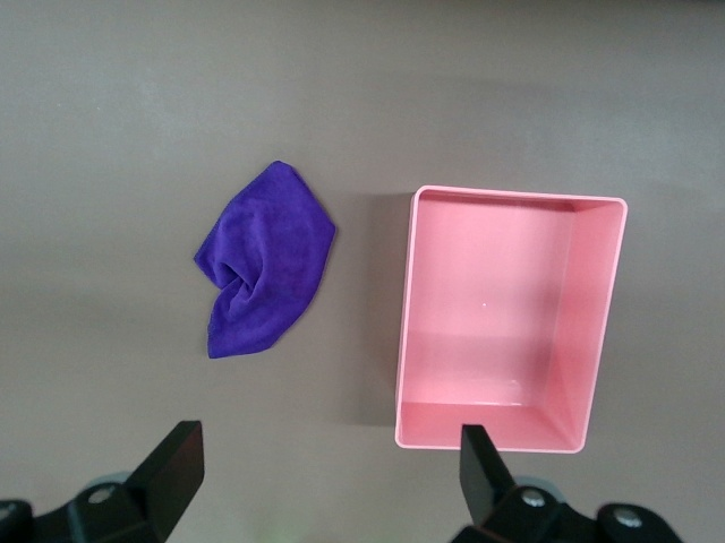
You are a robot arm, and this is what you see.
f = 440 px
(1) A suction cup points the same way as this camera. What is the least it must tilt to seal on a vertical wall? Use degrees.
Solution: about 78°
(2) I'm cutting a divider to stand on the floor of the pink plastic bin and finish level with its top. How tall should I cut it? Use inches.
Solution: about 4 inches
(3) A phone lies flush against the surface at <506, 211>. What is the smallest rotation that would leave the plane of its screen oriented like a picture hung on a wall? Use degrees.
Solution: about 89°
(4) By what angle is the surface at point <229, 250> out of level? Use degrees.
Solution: about 18°
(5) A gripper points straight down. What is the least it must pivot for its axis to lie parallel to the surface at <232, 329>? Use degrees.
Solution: about 82°
